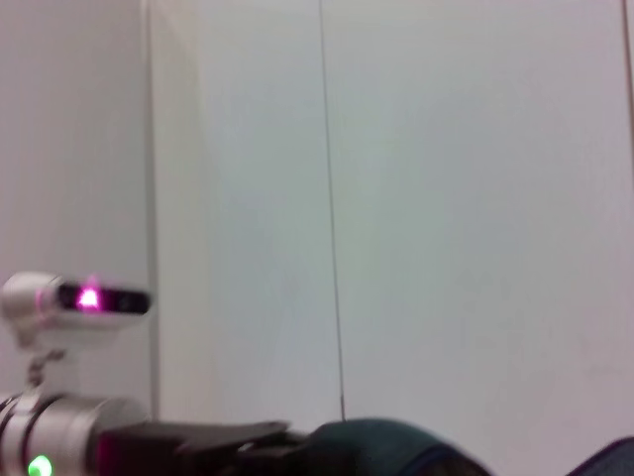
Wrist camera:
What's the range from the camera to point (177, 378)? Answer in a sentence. That's 1.221 meters.
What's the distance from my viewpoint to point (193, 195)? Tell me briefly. 1.105 meters, roughly.
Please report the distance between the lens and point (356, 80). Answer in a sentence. The depth is 0.662 meters.
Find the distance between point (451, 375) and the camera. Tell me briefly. Maybe 0.554 meters.
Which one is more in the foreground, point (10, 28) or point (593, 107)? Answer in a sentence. Point (593, 107) is closest.
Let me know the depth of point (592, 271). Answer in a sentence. That's 0.441 meters.
